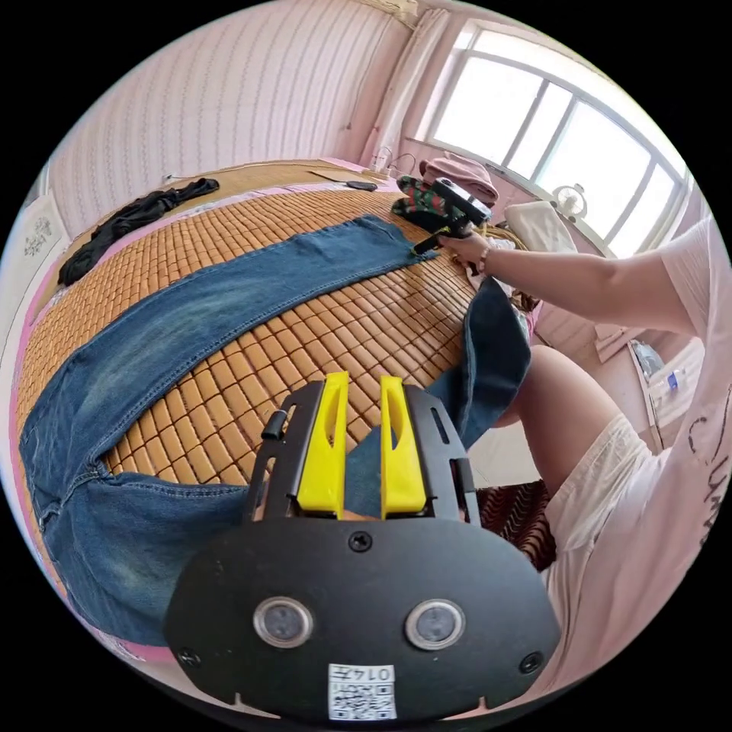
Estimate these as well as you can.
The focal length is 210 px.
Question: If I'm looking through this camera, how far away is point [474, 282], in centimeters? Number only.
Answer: 44.5

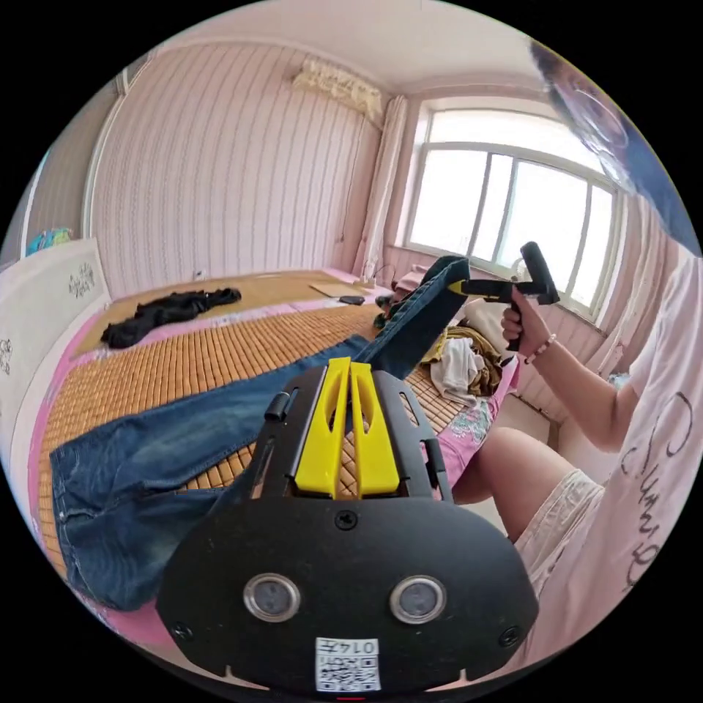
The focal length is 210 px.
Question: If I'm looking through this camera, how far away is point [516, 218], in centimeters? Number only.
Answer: 109.4

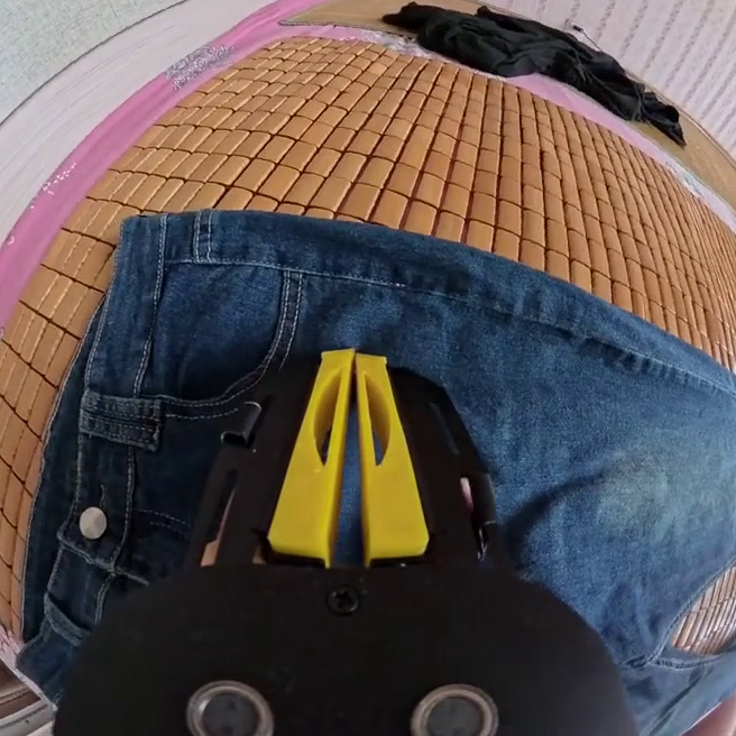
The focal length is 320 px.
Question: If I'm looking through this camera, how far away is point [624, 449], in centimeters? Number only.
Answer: 15.4

